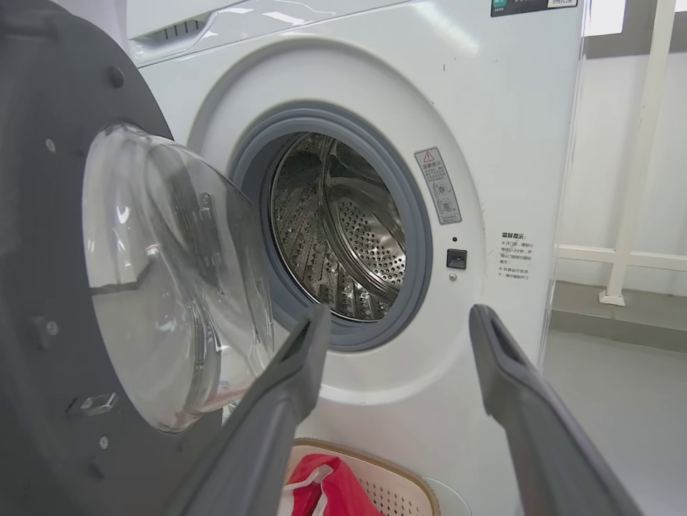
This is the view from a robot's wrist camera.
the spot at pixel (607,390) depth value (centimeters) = 80
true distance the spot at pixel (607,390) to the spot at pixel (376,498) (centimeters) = 67
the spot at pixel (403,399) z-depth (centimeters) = 45
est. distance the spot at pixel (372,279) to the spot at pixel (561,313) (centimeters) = 65
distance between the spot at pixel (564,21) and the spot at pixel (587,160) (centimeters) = 92
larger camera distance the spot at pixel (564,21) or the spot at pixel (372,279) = spot at pixel (372,279)
